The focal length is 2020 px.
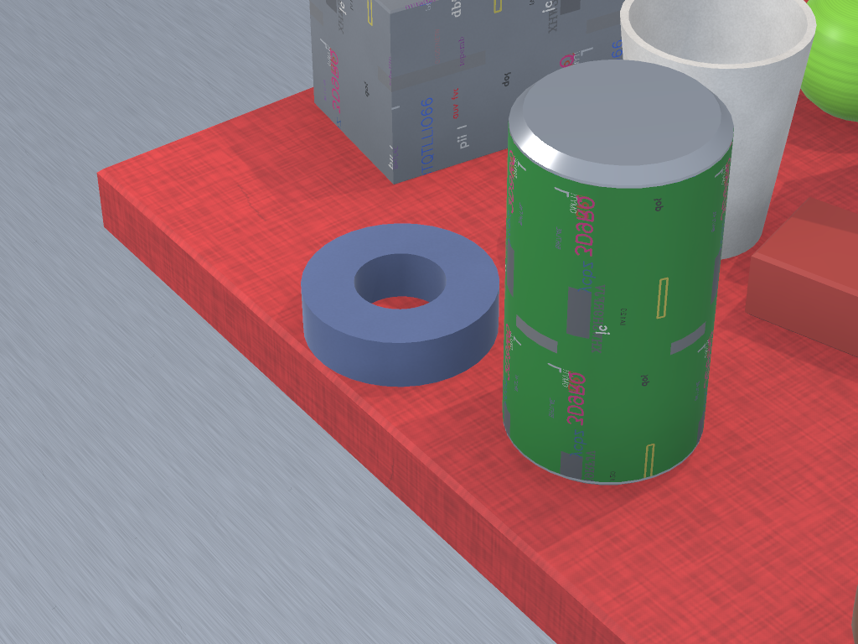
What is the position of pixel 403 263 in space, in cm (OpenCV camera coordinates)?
(-0.9, -2.1, 71.3)

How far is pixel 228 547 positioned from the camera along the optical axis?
1803 mm

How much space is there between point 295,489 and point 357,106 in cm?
110.8

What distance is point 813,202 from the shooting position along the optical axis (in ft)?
2.360

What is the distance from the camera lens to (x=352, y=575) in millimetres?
1775

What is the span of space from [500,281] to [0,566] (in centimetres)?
115.5

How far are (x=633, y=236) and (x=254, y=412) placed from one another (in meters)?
1.392

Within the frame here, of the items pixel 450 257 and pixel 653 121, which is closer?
pixel 653 121

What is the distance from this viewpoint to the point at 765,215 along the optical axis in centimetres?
74.1

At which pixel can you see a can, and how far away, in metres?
(612, 267), 0.586 metres

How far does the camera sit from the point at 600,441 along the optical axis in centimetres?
62.7

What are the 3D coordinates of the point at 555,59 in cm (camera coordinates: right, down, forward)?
(4.9, -10.2, 78.4)

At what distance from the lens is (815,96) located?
795 millimetres

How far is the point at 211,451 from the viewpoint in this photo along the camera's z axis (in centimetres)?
190.4

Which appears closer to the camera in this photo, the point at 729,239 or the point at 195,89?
the point at 729,239

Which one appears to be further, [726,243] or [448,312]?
[726,243]

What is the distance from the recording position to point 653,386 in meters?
0.616

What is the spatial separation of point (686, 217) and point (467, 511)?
126 millimetres
